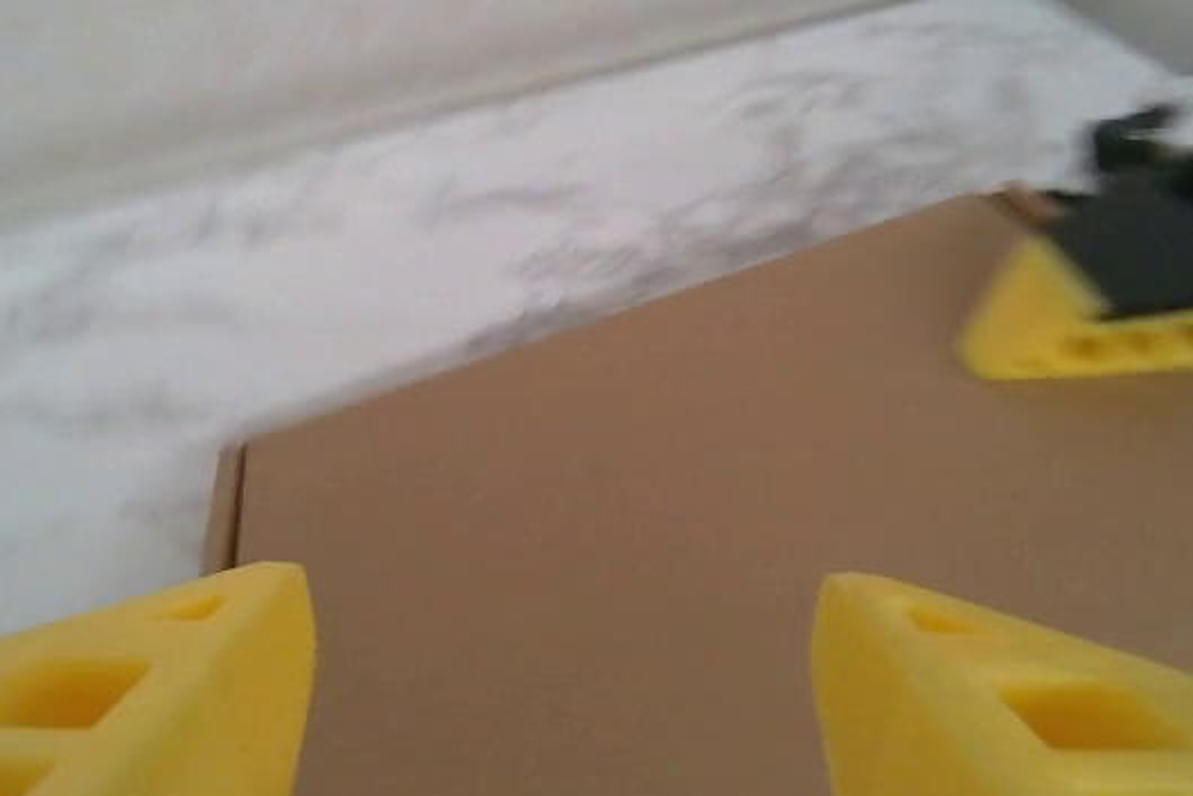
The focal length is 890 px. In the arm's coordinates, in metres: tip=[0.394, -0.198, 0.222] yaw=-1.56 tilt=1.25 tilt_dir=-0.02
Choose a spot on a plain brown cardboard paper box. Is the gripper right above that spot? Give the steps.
Plain brown cardboard paper box: pixel (567, 544)
Spot straight below the gripper: below the image
Error right in the image ≈ 0.011 m
Error up in the image ≈ 0.080 m
Image right, in the arm's axes = (cos(yaw), sin(yaw)) = (cos(-1.56), sin(-1.56)) = (0.011, -1.000)
Image up, in the arm's axes = (-sin(yaw), cos(yaw)) = (1.000, 0.011)
Move = error right · image right + error up · image up = 0.011 · (0.011, -1.000) + 0.080 · (1.000, 0.011) = (0.080, -0.010) m
Goal = tip + move = (0.394, -0.198) + (0.080, -0.010) = (0.474, -0.208) m
Distance to move = √(0.080² + (-0.010)²) = 0.081 m
Lined up (within 0.02 m)? 0.081 ≥ 0.02, so no
